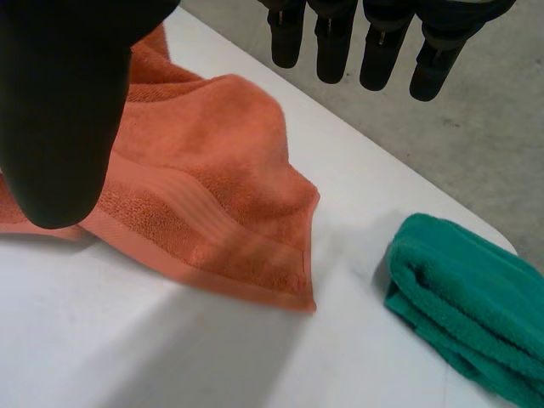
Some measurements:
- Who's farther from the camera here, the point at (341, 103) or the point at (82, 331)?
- The point at (341, 103)
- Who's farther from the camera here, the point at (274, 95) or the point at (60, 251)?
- The point at (274, 95)
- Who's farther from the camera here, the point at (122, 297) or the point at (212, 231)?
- The point at (212, 231)
